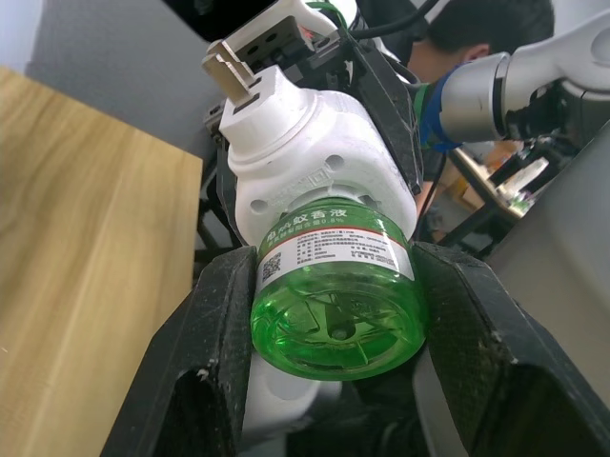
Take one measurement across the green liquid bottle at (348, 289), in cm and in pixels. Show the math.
Real size ~ 3.6 cm
Endpoints: (256, 289), (418, 289)
Apparent size = 418 - 256 = 162 px
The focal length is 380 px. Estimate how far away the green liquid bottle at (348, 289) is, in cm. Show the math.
Depth = focal length * real size / apparent size = 380 * 3.6 / 162 = 8.4 cm
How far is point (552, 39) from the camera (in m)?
0.257
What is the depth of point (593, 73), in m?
0.232
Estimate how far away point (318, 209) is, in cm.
9.7
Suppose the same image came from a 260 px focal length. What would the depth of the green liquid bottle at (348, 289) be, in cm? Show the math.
Depth = focal length * real size / apparent size = 260 * 3.6 / 162 = 5.8 cm
